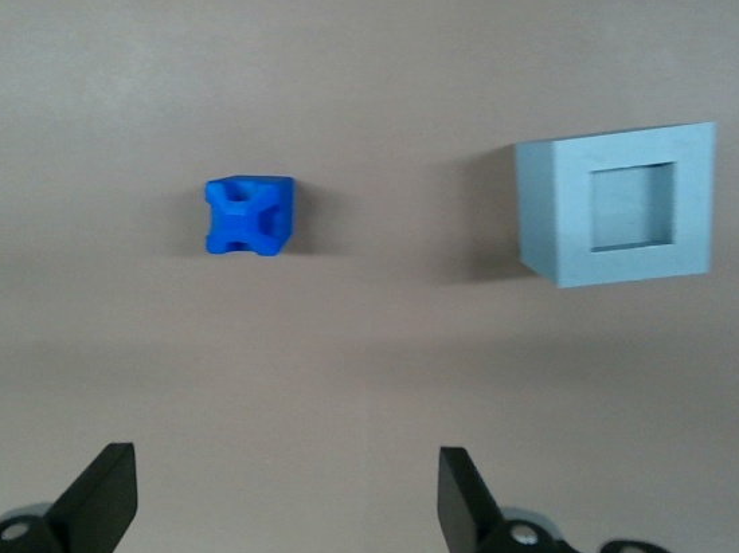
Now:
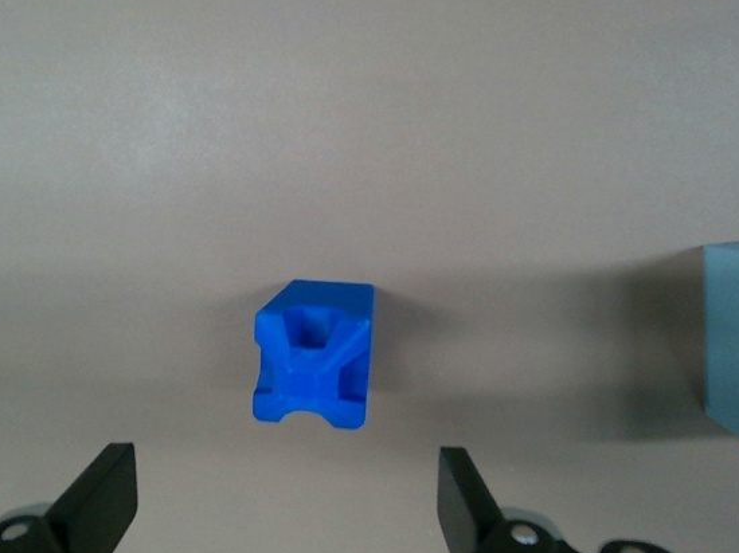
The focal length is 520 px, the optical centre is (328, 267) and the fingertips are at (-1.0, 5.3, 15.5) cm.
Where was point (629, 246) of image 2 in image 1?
[464, 144]
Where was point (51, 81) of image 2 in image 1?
[48, 30]
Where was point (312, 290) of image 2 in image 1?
[246, 177]
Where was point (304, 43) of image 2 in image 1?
[236, 1]
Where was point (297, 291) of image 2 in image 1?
[236, 177]
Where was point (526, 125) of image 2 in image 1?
[393, 59]
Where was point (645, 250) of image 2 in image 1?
[475, 147]
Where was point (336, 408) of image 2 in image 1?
[258, 241]
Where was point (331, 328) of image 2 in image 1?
[255, 190]
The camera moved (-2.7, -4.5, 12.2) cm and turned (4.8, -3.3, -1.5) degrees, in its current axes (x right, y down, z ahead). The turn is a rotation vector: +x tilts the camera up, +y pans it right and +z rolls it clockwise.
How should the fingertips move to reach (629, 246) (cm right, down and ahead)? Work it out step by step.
Same point in image 1: (464, 144)
Lens distortion: small
Without the rotation = (464, 144) rotated by (-4.8, 3.3, 1.5) degrees = (497, 192)
Shift in x = 497 − 629 = -132 px
Pixels from centre = 497 − 328 = 169 px
Depth = (focal length × move right − pixels from centre × move ahead) / shift = (520 × (-2.7) − 169 × 12.2) / (-132) = (-1404 − 2061.8) / (-132) = -3465.8 / (-132) = 26.3 cm
Right of the camera = (x − centre x) × depth / focal length = (629 − 328) × 26.3 / 520 = 15.2 cm
Down from the camera = (y − centre y) × depth / focal length = (246 − 267) × 26.3 / 520 = -1.1 cm
From the fingertips = (right, down, depth) − fingertips = (15.2, -1.1, 26.3) − (-1.0, 5.3, 15.5) = (16.2, -6.4, 10.8) cm
Is that point where the fingertips would close? no
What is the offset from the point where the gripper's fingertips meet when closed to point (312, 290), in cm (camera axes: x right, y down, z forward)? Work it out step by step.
Same point in image 1: (246, 177)
Lens distortion: small
Without the rotation = (246, 177) rotated by (-4.8, 3.3, 1.5) degrees = (279, 220)
Shift in y = 220 − 290 = -70 px
Pixels from centre = 220 − 267 = -47 px
Depth = (focal length × move down − pixels from centre × move ahead) / shift = (520 × (-4.5) − (-47) × 12.2) / (-70) = (-2340 − (-573.4)) / (-70) = -1766.6 / (-70) = 25.2 cm
Right of the camera = (x − centre x) × depth / focal length = (312 − 328) × 25.2 / 520 = -0.8 cm
Down from the camera = (y − centre y) × depth / focal length = (290 − 267) × 25.2 / 520 = 1.1 cm
From the fingertips = (right, down, depth) − fingertips = (-0.8, 1.1, 25.2) − (-1.0, 5.3, 15.5) = (0.2, -4.2, 9.7) cm
Is that point where the fingertips would close? no
